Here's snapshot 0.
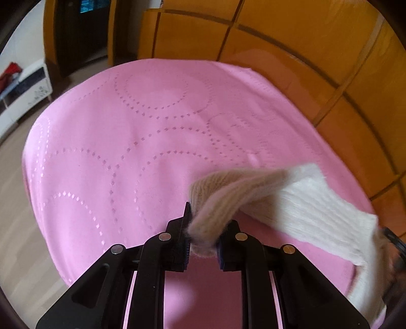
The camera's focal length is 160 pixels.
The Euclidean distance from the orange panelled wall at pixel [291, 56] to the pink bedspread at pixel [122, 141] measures 17.4 inches.
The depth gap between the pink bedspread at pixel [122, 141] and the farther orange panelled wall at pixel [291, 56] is 4.5 inches.
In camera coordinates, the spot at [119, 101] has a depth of 7.7 inches.
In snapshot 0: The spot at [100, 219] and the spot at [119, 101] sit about 6.8 inches from each other.
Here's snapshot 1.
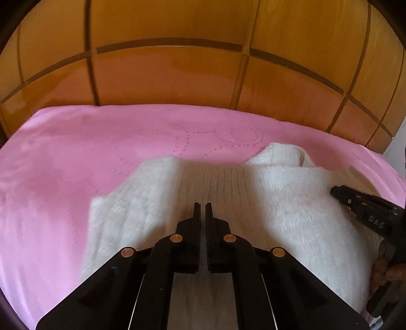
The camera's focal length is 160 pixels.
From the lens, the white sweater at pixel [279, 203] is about 5.6 inches away.
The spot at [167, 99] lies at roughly 13.5 inches from the camera.
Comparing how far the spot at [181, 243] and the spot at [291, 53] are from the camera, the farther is the spot at [291, 53].
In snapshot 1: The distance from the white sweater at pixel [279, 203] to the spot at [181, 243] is 4.4 inches.
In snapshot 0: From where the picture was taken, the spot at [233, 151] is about 7.5 inches away.
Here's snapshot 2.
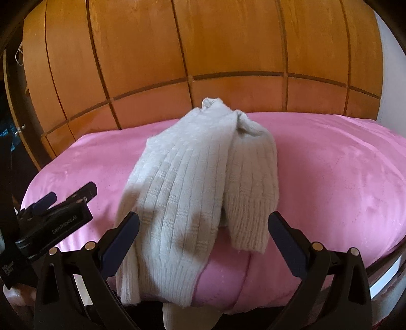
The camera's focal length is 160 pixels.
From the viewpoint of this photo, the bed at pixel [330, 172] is 9.8 inches away.
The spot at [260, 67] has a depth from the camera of 17.3 inches.
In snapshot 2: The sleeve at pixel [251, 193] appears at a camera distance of 7.9 inches.
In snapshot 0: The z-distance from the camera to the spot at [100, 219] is 4.7 inches.
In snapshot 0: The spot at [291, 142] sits 9.2 inches from the camera.
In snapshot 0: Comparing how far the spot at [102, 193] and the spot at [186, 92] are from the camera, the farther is the spot at [186, 92].
